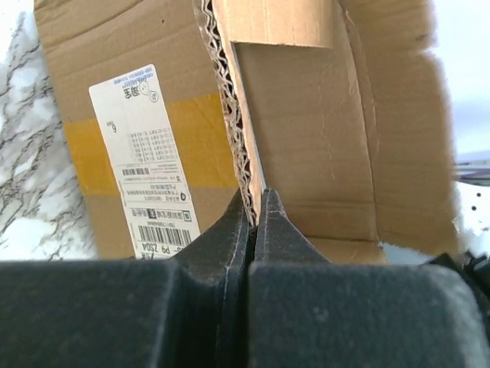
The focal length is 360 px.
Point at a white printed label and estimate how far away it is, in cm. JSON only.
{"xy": [128, 103], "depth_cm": 20.7}
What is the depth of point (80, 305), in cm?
3.1
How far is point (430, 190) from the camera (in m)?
0.28
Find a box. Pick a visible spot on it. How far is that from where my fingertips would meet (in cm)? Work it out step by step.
Where the fingertips would meet: at (258, 195), depth ~ 14.9 cm
Box: at (347, 100), depth ~ 30.5 cm
Ahead = object depth - fingertip depth = 30.5 - 14.9 = 15.6 cm
Right of the fingertips ~ 6.8 cm
Down from the fingertips ~ -5.9 cm
Straight-line distance = sqrt(ahead**2 + right**2 + down**2) = sqrt(15.6**2 + 6.8**2 + (-5.9)**2) = 18.0 cm
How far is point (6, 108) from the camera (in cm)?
26.3
